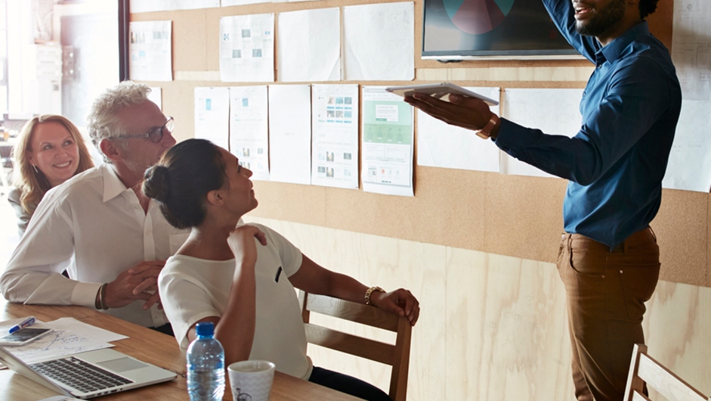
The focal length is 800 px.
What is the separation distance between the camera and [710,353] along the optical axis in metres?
2.49

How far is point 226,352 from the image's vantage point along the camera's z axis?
170 centimetres

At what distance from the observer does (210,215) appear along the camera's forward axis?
1.95 m

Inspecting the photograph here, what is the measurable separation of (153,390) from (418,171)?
1738 millimetres

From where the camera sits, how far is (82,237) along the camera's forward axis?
2.33 metres

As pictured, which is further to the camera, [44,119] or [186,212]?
[44,119]

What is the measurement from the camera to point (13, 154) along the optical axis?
3211 millimetres

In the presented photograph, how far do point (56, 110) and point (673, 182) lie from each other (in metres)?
3.39

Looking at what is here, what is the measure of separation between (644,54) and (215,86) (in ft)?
7.36

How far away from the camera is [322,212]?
3.50 meters

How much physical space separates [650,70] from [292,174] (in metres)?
1.81

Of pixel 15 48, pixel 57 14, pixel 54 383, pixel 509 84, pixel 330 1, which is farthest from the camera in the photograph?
pixel 15 48

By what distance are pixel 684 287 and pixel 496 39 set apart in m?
1.00

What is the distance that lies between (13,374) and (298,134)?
6.60 ft

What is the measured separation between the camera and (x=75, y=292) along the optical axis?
2.22 meters

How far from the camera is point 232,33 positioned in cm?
373

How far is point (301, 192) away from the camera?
356 centimetres

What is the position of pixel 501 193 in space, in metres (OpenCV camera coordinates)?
(0.51, -0.03, 2.89)

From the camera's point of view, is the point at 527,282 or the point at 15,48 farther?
the point at 15,48

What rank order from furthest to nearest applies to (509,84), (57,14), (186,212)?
(57,14), (509,84), (186,212)

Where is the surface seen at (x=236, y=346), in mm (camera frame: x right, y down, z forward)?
(-253, 308, 1709)

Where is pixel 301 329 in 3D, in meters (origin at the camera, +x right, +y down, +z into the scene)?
(-0.14, 0.32, 2.02)

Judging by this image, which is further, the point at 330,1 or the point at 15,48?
the point at 15,48
